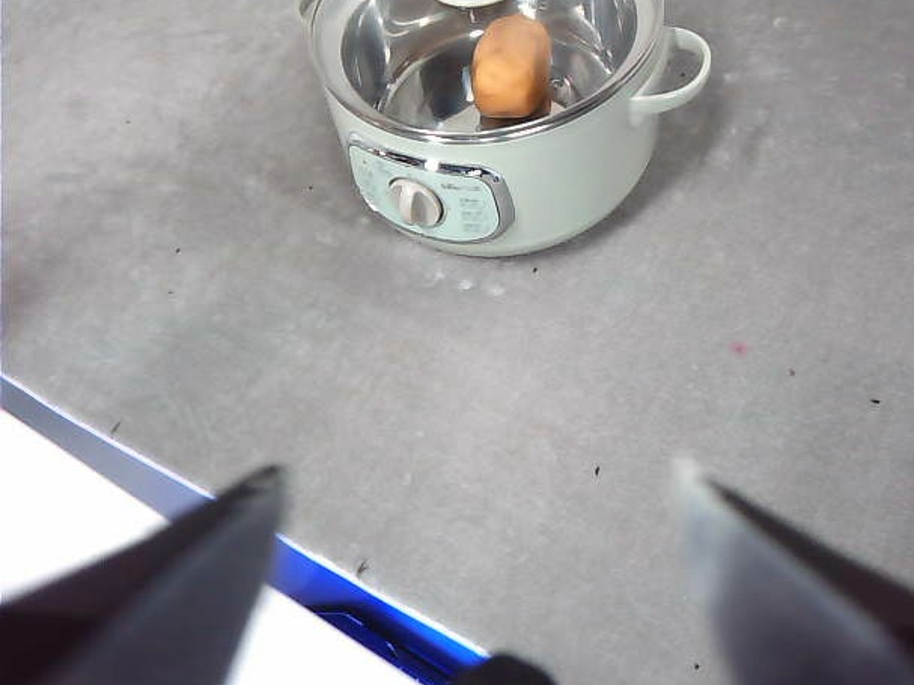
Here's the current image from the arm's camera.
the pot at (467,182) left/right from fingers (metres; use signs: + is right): -0.016
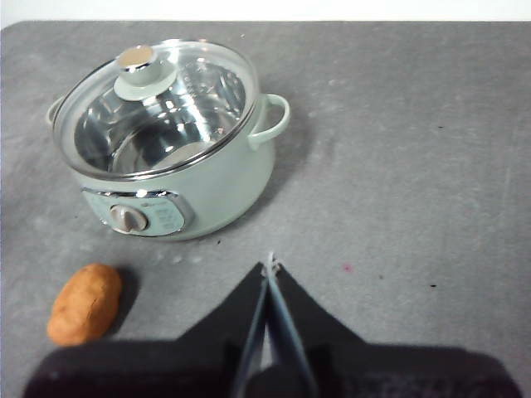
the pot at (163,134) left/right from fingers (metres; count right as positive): -0.154
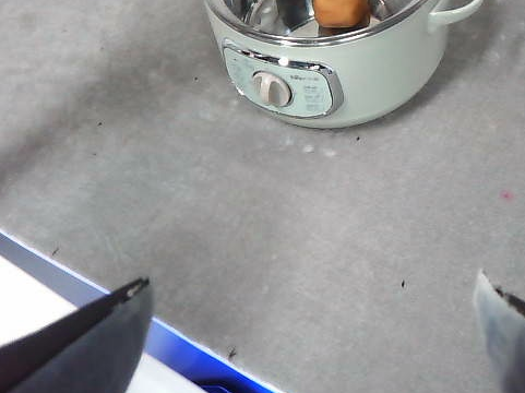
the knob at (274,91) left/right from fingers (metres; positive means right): -0.043
